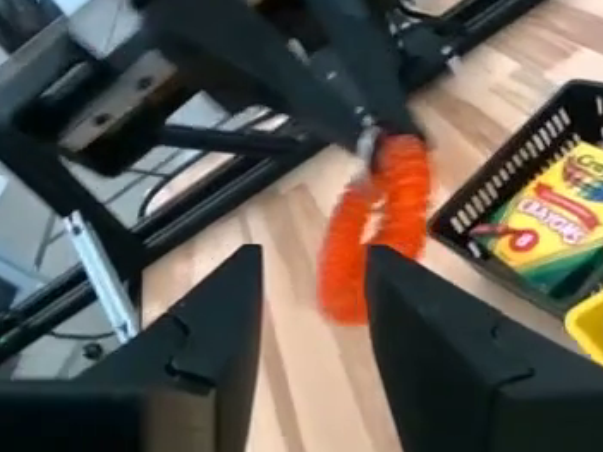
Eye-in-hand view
[request] Operator question: is the crayon box seen at (569, 213) on the right of the gripper?
[reply] Yes
[request] How far must the end effector move forward until its tips are level with the crayon box seen at (569, 213)? Tell me briefly.
[reply] 8.2 inches ahead.
[request] The black basket seen at (596, 186), relative to the gripper: left side or right side? Tell me briefly.
[reply] Right, no doubt.
[request] From the tips of the fingers, how far forward along the approach axis is the black basket seen at (596, 186)? Tell me briefly.
[reply] Estimated 8.5 inches.
